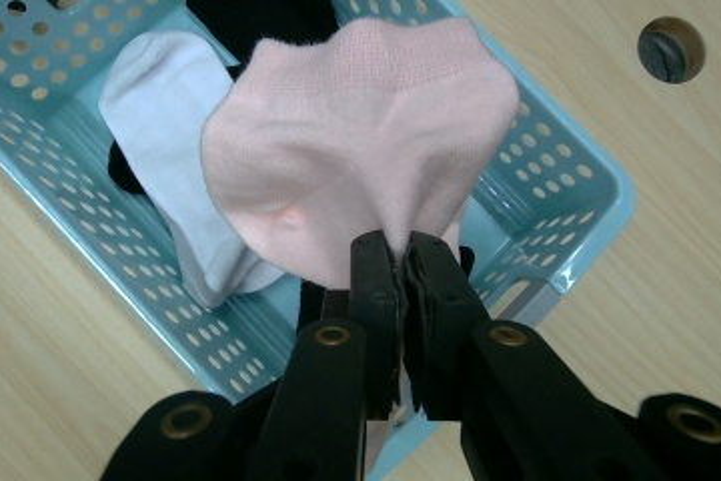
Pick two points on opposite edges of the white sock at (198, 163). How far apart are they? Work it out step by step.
Real size ≈ 17.9 cm
Opposite edges: (137, 36), (258, 287)
Size in pixels = sqrt((258 - 137)^2 + (287 - 36)^2) = 279 px
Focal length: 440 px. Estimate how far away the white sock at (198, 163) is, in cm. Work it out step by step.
Distance from the camera = focal length * real size / size in pixels = 440 * 17.9 / 279 = 28.2 cm
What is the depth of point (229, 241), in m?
0.246
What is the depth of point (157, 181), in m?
0.263
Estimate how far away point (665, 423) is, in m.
0.056
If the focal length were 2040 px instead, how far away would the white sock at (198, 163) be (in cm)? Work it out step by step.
Distance from the camera = focal length * real size / size in pixels = 2040 * 17.9 / 279 = 130.9 cm
